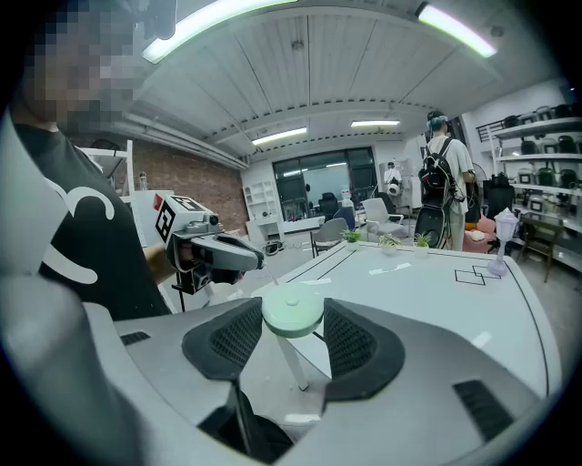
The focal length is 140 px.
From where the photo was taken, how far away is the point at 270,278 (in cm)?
221.3

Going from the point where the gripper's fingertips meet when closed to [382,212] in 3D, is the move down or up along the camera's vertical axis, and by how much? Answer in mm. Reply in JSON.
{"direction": "up", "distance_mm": 393}

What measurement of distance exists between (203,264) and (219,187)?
12.253 feet

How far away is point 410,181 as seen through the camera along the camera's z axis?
3.481 metres

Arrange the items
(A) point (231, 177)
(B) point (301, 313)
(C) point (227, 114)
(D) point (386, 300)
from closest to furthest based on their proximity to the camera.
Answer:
(B) point (301, 313)
(D) point (386, 300)
(C) point (227, 114)
(A) point (231, 177)

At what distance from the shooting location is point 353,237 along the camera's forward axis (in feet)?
1.990

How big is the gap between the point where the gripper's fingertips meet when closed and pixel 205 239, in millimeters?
148

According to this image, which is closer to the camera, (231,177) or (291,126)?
(291,126)

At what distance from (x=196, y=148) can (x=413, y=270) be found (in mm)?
3408

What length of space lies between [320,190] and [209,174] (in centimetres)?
336.0

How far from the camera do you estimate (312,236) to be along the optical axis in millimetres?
1781

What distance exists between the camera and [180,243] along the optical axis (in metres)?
0.167

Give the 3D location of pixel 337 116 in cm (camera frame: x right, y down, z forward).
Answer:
(111.1, -279.6, 266.6)

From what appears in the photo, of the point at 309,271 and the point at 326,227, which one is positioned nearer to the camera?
the point at 309,271

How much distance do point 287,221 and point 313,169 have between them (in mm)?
1984

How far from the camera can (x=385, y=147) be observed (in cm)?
375.4

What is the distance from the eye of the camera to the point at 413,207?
3.638 m

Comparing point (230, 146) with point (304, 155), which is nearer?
point (230, 146)

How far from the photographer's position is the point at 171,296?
1.028 metres

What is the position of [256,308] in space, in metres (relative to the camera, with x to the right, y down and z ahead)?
(-0.026, 0.056, 0.091)

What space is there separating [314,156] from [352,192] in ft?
5.754

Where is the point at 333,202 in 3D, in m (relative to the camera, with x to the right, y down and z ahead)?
(0.946, -0.676, 3.040)

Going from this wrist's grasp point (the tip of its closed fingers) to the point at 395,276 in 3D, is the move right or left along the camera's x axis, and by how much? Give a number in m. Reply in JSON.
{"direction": "right", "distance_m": 0.336}

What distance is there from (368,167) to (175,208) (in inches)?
210.34

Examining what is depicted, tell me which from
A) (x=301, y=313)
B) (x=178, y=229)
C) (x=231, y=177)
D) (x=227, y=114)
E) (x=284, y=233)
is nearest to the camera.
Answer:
(x=301, y=313)

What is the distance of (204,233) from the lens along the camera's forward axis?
20.2cm

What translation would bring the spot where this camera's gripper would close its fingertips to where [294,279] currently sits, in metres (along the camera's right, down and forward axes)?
(0.014, 0.122, 0.378)
